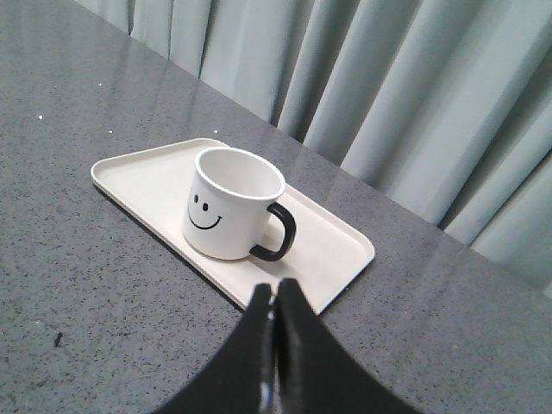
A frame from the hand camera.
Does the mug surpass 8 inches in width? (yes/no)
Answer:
no
